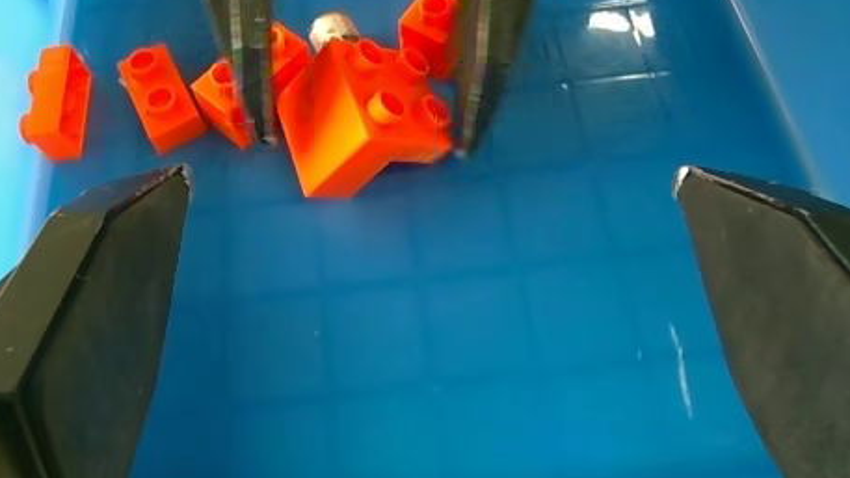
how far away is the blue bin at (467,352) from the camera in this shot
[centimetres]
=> Approximately 17.7 cm.
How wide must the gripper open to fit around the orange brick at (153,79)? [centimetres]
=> Approximately 1.5 cm.
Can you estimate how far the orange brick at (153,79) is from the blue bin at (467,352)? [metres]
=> Approximately 0.116 m.
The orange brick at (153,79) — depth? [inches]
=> Approximately 8.4 in.
